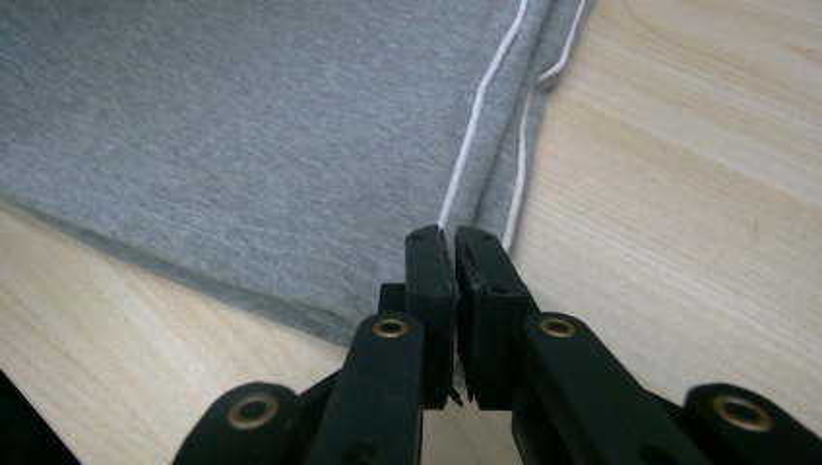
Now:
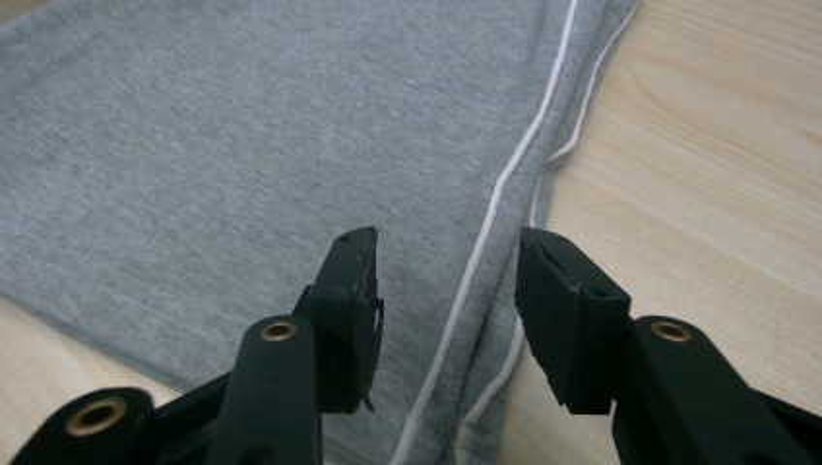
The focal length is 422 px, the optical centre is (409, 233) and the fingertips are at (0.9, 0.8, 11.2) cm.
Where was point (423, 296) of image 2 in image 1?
[422, 201]
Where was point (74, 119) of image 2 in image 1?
[97, 66]
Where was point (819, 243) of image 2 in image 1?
[801, 146]
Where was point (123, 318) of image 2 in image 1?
[155, 232]
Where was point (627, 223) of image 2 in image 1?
[616, 137]
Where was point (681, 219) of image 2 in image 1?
[667, 131]
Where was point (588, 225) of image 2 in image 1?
[577, 140]
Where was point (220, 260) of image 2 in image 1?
[236, 181]
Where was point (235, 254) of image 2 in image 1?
[250, 176]
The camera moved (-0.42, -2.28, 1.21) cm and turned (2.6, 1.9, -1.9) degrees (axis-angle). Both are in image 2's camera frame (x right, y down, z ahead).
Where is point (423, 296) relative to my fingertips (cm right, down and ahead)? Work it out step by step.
Same point in image 1: (422, 201)
Lens distortion: small
With the camera's turn undone = (422, 201) rotated by (-2.6, -1.9, 1.9) degrees = (409, 220)
Parallax in y = 220 − 296 = -76 px
Pixels from centre = 220 − 233 = -13 px
Depth = (focal length × move down − pixels from centre × move ahead) / parallax = (422 × (-2.28) − (-13) × 1.21) / (-76) = (-962.16 − (-15.73)) / (-76) = -946.43 / (-76) = 12.5 cm
Right of the camera = (x − centre x) × depth / focal length = (423 − 409) × 12.5 / 422 = 0.4 cm
Down from the camera = (y − centre y) × depth / focal length = (296 − 233) × 12.5 / 422 = 1.9 cm
Offset = (right, down, depth) − fingertips = (0.4, 1.9, 12.5) − (0.9, 0.8, 11.2) = (-0.5, 1.1, 1.3) cm
Is that point where the fingertips would close? maybe
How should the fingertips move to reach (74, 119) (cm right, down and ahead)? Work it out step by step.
Same point in image 1: (97, 66)
Lens distortion: small
With the camera's turn undone = (97, 66) rotated by (-2.6, -1.9, 1.9) degrees = (86, 73)
Parallax in y = 73 − 119 = -46 px
Pixels from centre = 73 − 233 = -160 px
Depth = (focal length × move down − pixels from centre × move ahead) / parallax = (422 × (-2.28) − (-160) × 1.21) / (-46) = (-962.16 − (-193.6)) / (-46) = -768.56 / (-46) = 16.7 cm
Right of the camera ≈ -13.4 cm
Down from the camera ≈ -4.6 cm
Offset = (right, down, depth) − fingertips = (-13.4, -4.6, 16.7) − (0.9, 0.8, 11.2) = (-14.3, -5.4, 5.5) cm
Is that point where the fingertips would close? no
